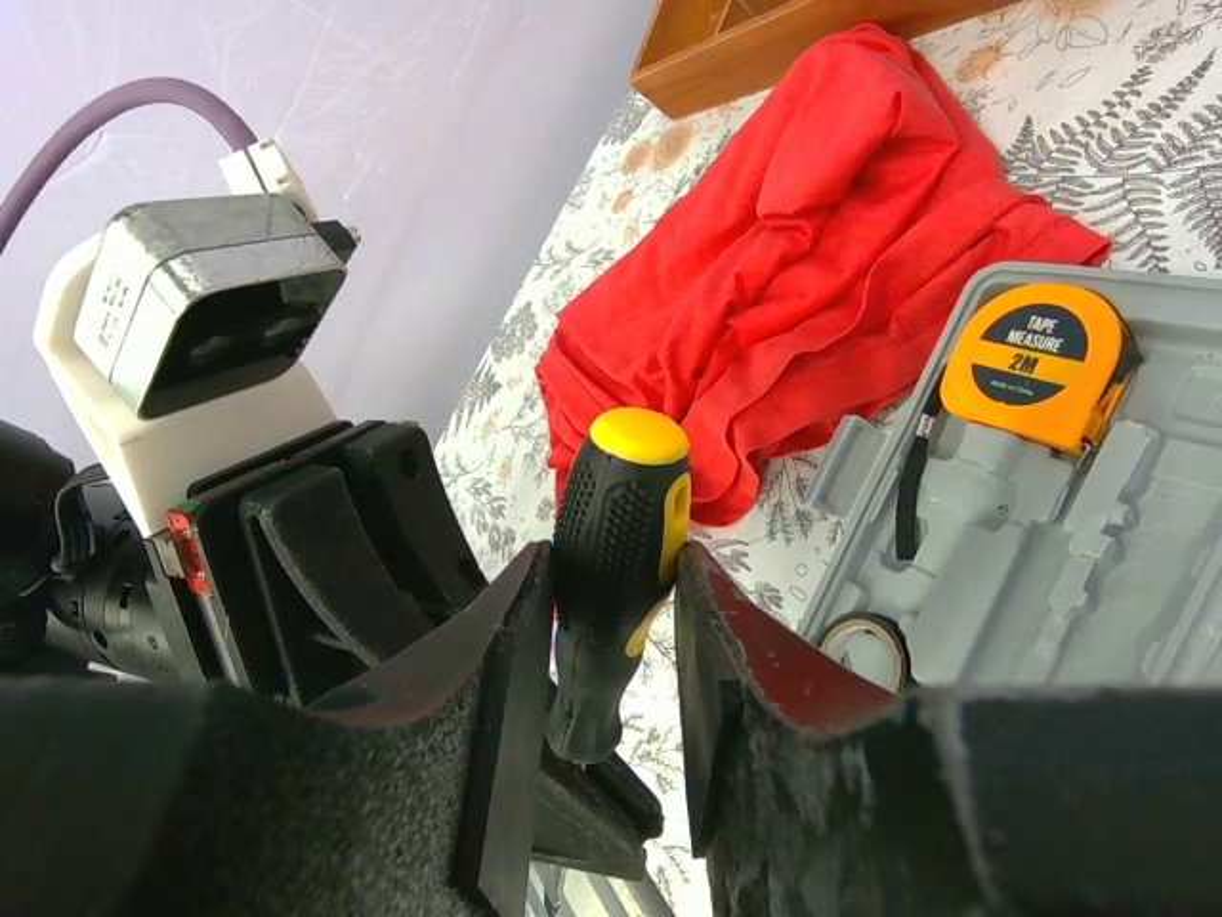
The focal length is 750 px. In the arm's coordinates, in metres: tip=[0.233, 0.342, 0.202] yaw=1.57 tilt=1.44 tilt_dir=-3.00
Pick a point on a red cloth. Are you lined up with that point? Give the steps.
Red cloth: at (821, 249)
Going straight down, the gripper lands at: (614, 560)
Offset right in the image ≈ -0.030 m (measured in the arm's xy plane; from this camera angle, the point appears right of the landing spot)
Offset up in the image ≈ 0.223 m
Image right, in the arm's axes = (cos(yaw), sin(yaw)) = (cos(1.57), sin(1.57)) = (0.001, 1.000)
Image up, in the arm's axes = (-sin(yaw), cos(yaw)) = (-1.000, 0.001)
Move = offset right × image right + offset up × image up = -0.030 × (0.001, 1.000) + 0.223 × (-1.000, 0.001) = (-0.223, -0.030) m
Target = tip + move = (0.233, 0.342) + (-0.223, -0.030) = (0.010, 0.312) m
Distance to move = √((-0.223)² + (-0.030)²) = 0.225 m
Lined up (within 0.02 m)? 0.225 ≥ 0.02, so no
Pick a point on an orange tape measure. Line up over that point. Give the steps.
Orange tape measure: at (1037, 363)
Going straight down, the gripper lands at: (614, 560)
Offset right in the image ≈ 0.047 m
Offset up in the image ≈ 0.108 m
Image right, in the arm's axes = (cos(yaw), sin(yaw)) = (cos(1.57), sin(1.57)) = (0.001, 1.000)
Image up, in the arm's axes = (-sin(yaw), cos(yaw)) = (-1.000, 0.001)
Move = offset right × image right + offset up × image up = 0.047 × (0.001, 1.000) + 0.108 × (-1.000, 0.001) = (-0.108, 0.047) m
Target = tip + move = (0.233, 0.342) + (-0.108, 0.047) = (0.125, 0.389) m
Distance to move = √((-0.108)² + 0.047²) = 0.118 m
Lined up already (within 0.02 m)? 0.118 ≥ 0.02, so no
